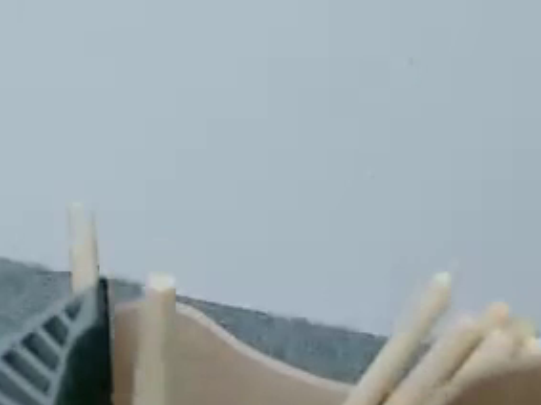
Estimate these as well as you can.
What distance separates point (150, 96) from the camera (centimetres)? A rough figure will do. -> 53
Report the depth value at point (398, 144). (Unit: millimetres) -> 529
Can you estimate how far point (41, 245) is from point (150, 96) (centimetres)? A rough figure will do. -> 12
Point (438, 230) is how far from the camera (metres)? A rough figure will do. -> 0.54
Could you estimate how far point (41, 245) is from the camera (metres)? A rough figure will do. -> 0.55
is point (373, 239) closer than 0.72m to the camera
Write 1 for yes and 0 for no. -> 1
